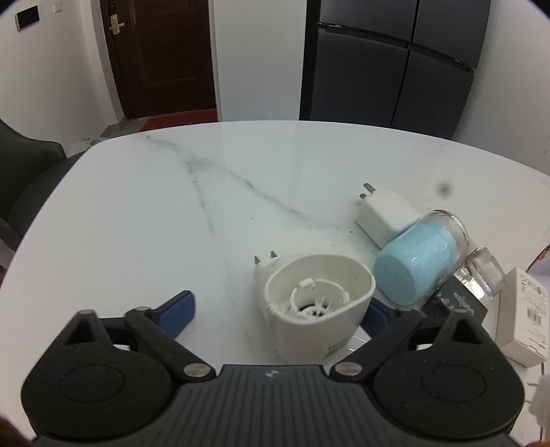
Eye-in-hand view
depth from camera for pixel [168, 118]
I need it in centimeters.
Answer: Estimated at 178.9 centimeters.
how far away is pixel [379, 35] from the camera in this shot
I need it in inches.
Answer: 29.2 inches, roughly.
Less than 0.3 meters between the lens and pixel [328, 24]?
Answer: No.
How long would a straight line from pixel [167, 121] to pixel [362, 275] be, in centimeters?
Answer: Looks like 206.8 centimeters.
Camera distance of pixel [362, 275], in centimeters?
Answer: It's 11.9 centimeters away.
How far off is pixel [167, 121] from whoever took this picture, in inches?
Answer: Looks like 69.0 inches.
